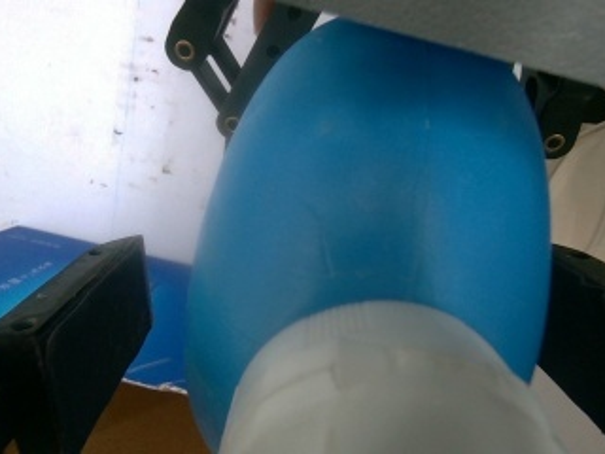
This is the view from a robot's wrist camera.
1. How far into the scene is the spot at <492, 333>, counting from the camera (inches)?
2.8
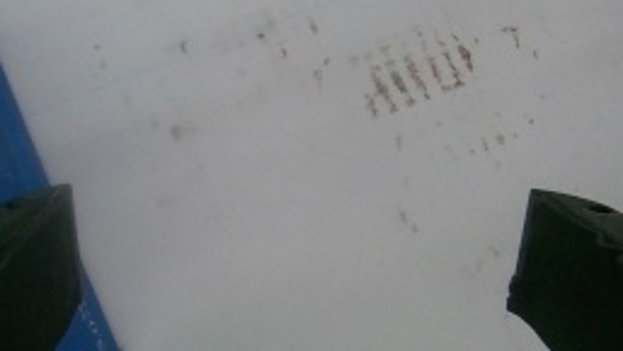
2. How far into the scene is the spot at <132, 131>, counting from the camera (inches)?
11.8
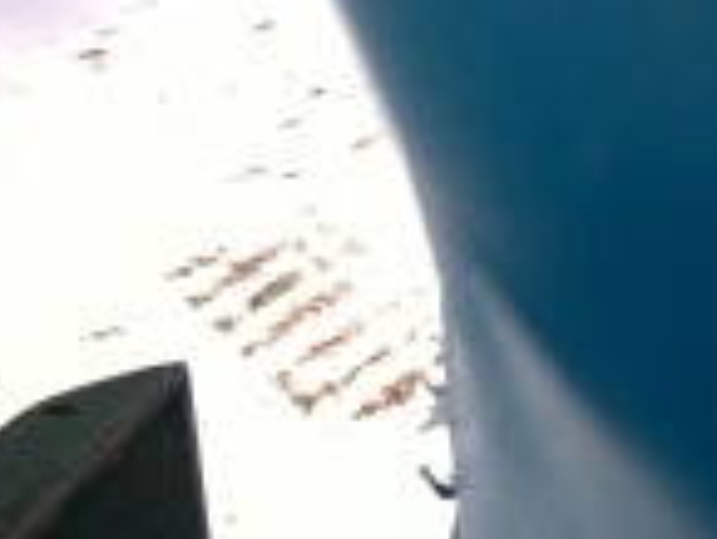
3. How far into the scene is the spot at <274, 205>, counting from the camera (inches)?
11.0
